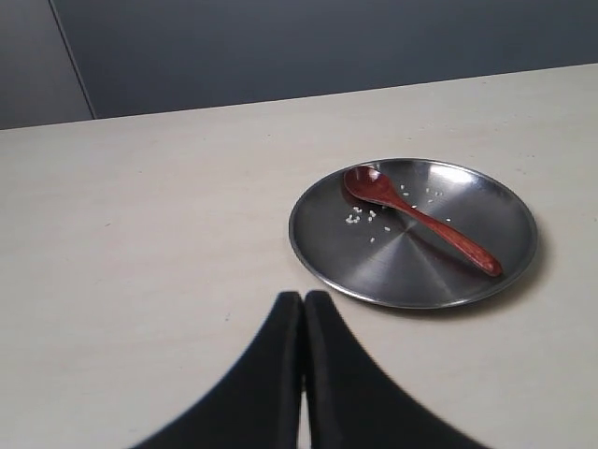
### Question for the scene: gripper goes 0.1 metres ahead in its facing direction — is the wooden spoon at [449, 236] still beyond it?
yep

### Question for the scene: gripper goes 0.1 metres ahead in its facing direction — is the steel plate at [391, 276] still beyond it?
yep

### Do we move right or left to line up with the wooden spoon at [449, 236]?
From what I can see, right.

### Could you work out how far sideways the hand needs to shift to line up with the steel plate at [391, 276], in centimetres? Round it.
Estimate: 7 centimetres right.

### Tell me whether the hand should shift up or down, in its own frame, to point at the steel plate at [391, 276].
In gripper coordinates, the vertical direction toward the steel plate at [391, 276] is down.

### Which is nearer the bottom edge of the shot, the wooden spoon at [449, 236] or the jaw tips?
The jaw tips are closer to the bottom edge than the wooden spoon at [449, 236].

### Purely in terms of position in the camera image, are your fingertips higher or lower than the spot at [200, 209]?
In the camera image, the fingertips appear lower than the spot at [200, 209].

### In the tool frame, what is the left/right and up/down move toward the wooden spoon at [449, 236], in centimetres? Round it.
Move the gripper 12 centimetres right and 8 centimetres down.

